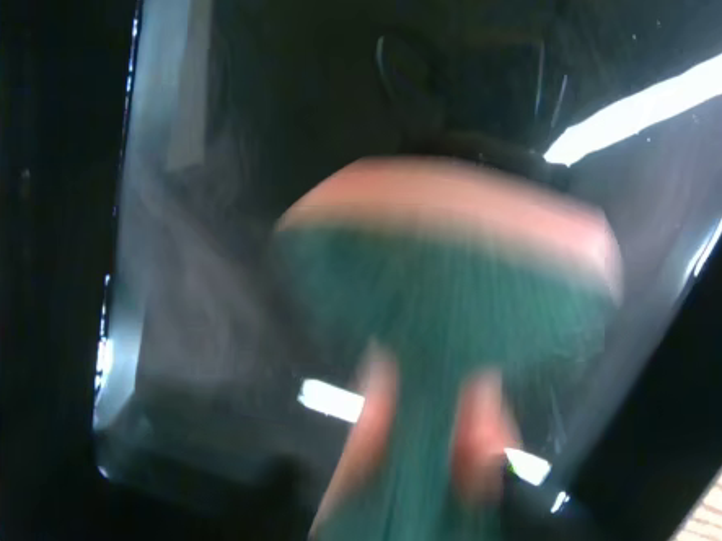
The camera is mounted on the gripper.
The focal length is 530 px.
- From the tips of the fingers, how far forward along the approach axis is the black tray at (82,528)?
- 6.5 centimeters
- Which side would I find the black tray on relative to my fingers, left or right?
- left
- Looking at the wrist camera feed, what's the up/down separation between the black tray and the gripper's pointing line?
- down 9.2 centimeters
